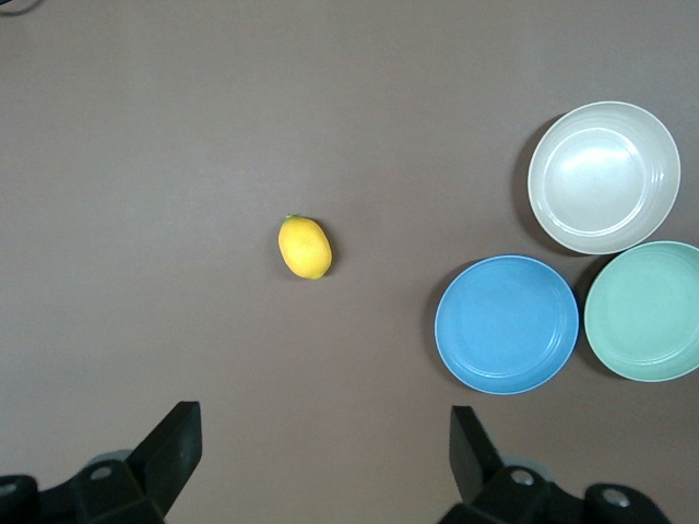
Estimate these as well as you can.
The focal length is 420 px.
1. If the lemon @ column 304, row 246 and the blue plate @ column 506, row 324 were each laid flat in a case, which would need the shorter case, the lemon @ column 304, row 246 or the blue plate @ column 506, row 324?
the lemon
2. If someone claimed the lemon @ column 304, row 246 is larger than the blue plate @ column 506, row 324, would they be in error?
yes
